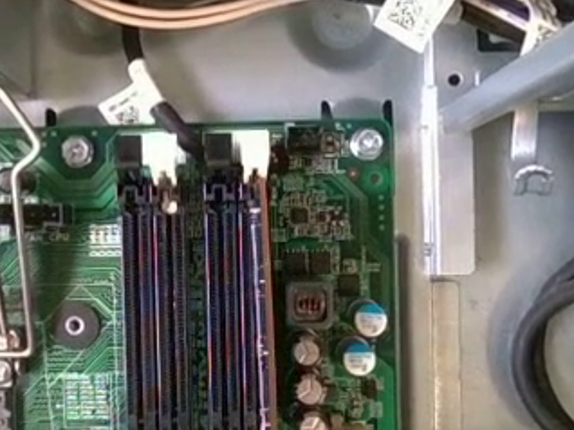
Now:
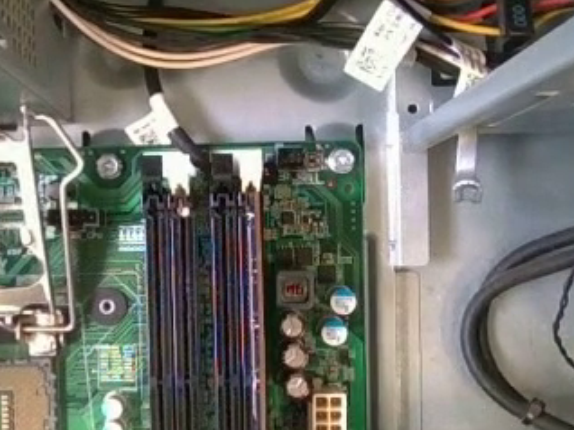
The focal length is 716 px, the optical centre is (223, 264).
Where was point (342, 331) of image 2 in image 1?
[368, 357]
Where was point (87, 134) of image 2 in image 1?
[52, 113]
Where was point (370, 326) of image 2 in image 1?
[402, 349]
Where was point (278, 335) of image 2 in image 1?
[289, 362]
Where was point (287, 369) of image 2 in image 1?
[301, 406]
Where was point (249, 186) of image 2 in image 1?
[253, 175]
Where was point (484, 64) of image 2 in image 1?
[556, 16]
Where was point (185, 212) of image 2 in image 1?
[171, 208]
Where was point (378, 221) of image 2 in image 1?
[410, 219]
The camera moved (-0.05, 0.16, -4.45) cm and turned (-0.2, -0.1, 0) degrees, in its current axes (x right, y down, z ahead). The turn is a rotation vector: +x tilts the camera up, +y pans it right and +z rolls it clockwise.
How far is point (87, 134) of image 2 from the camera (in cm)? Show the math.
Match in image 1: (52, 113)
Lens distortion: small
Corrected for the turn = (52, 113) rotated by (0.2, 0.1, 0) degrees = (53, 110)
Shift in x = 53 - 87 = -34 px
Pixels from centre = 53 - 223 = -170 px
Depth = (focal length * move right - pixels from centre * move ahead) / shift = (716 * (-0.05) - (-170) * (-4.45)) / (-34) = (-35.8 - 756.5) / (-34) = -792.3 / (-34) = 23.3 cm
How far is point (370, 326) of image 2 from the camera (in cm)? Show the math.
Match in image 1: (402, 349)
Lens distortion: small
Corrected for the turn = (402, 349) rotated by (0.2, 0.1, 0) degrees = (403, 347)
Shift in x = 403 - 370 = 33 px
Pixels from centre = 403 - 223 = 180 px
Depth = (focal length * move right - pixels from centre * move ahead) / shift = (716 * (-0.05) - 180 * (-4.45)) / 33 = (-35.8 - (-801)) / 33 = 765.2 / 33 = 23.2 cm
